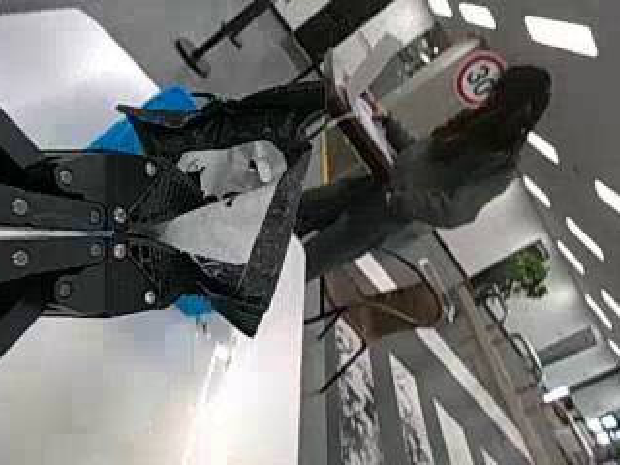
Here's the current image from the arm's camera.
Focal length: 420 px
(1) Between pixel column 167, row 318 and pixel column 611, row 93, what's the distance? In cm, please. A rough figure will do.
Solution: 458 centimeters.
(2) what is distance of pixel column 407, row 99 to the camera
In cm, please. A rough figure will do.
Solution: 683 centimeters.
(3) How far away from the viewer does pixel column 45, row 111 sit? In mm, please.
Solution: 510 millimeters.
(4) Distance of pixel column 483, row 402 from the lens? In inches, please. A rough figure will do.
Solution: 201 inches.
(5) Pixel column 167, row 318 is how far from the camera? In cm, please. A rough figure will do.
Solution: 48 centimeters.
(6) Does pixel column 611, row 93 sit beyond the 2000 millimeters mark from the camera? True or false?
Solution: True.
